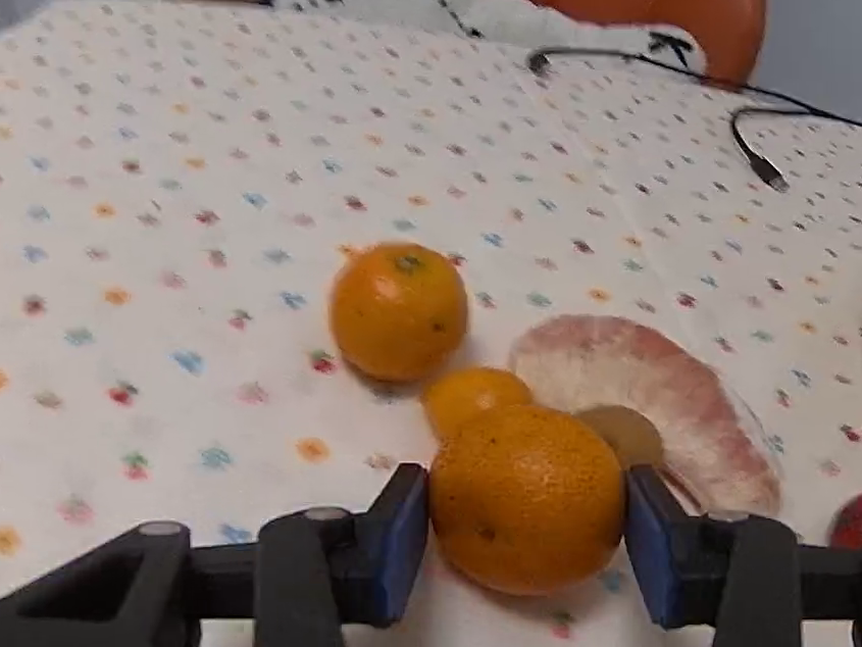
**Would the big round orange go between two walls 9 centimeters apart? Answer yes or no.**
yes

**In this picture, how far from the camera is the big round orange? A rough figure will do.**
around 14 centimeters

